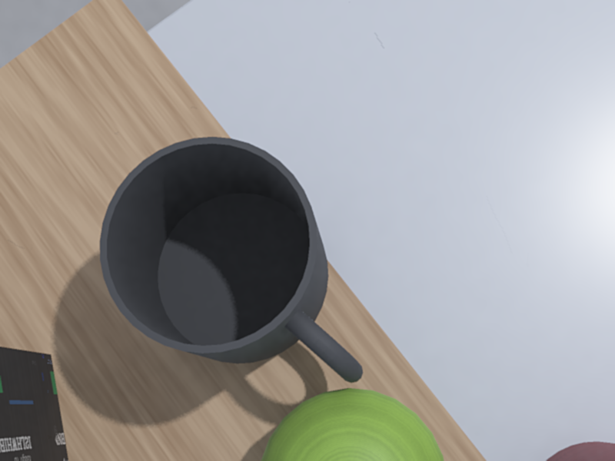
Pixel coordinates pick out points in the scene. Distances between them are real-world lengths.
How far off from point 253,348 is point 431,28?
20.6 centimetres

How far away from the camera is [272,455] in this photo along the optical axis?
38.5 centimetres

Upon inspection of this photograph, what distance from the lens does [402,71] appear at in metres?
0.47

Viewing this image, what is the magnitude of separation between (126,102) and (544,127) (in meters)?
0.22

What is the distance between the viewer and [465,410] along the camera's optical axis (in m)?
0.44

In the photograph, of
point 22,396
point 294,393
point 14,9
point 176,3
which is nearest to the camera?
point 22,396

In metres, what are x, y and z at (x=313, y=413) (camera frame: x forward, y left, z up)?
(0.383, -0.002, -0.078)

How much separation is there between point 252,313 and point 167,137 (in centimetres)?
10.5

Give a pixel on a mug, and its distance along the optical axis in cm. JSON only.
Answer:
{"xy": [219, 255], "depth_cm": 45.8}

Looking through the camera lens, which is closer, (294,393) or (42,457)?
(42,457)

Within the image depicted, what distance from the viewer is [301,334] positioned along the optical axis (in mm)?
370

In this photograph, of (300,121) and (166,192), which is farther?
(300,121)

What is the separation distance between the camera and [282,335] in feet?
1.29

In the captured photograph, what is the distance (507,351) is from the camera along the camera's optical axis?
0.44m

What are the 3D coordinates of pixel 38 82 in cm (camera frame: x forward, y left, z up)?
(48.8, 14.6, 8.0)

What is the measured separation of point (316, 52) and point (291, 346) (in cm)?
15.6

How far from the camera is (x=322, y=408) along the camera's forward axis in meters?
0.38

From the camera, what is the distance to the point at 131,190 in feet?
1.25
